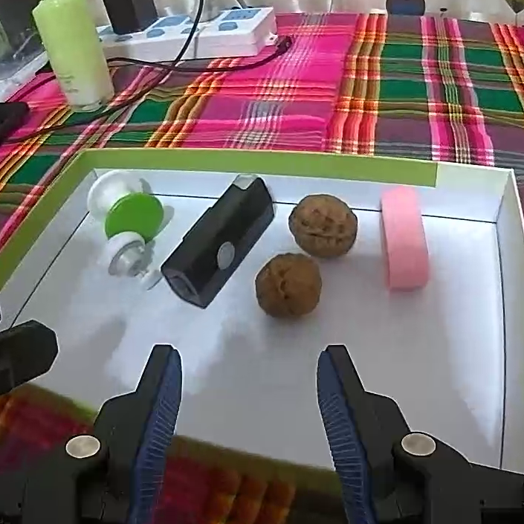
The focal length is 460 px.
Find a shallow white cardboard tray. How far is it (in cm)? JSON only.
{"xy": [453, 350], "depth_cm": 16.9}
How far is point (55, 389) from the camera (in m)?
0.19
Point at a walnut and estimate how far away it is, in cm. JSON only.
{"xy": [324, 226], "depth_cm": 19.8}
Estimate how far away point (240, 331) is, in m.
0.20
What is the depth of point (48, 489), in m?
0.06
